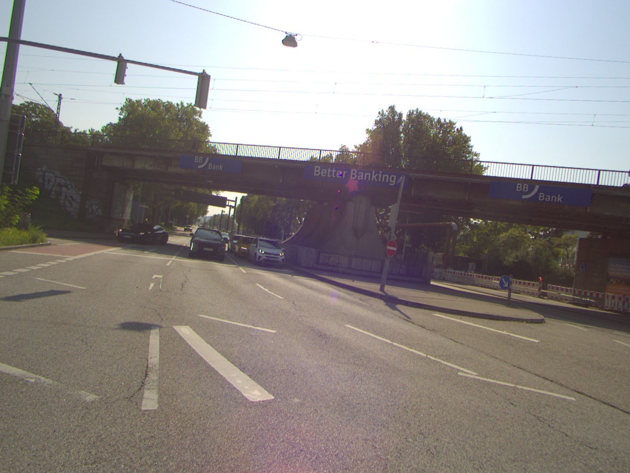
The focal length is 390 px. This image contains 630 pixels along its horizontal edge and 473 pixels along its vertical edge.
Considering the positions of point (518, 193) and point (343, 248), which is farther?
point (343, 248)

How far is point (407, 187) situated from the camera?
23040 millimetres

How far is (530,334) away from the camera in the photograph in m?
9.71

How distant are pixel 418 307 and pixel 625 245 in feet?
70.5

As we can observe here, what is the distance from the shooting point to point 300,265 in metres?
21.6

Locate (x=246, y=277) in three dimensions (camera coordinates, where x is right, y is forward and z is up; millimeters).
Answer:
(-2576, 14827, -1494)

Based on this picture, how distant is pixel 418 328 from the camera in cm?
875

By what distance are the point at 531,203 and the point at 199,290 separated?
64.6ft

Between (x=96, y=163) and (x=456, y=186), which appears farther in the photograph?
(x=96, y=163)

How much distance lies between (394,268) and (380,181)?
541cm

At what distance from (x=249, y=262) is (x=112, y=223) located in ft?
57.5

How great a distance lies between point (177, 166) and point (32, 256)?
59.7ft

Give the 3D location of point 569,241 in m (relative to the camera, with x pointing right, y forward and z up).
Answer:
(24.08, 35.86, -0.47)

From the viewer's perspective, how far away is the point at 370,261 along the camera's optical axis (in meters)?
20.9

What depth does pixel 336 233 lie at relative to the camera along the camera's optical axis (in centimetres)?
2435

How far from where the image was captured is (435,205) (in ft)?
88.8

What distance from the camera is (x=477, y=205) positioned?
81.8 feet

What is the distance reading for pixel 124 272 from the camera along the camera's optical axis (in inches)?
463

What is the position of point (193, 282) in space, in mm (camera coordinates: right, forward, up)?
(-3591, 11674, -1302)

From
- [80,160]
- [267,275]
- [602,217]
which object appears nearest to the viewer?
[267,275]

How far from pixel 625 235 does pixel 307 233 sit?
2342 cm

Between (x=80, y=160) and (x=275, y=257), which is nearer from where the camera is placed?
(x=275, y=257)

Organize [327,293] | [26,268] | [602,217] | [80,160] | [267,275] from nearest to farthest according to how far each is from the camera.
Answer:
1. [26,268]
2. [327,293]
3. [267,275]
4. [602,217]
5. [80,160]
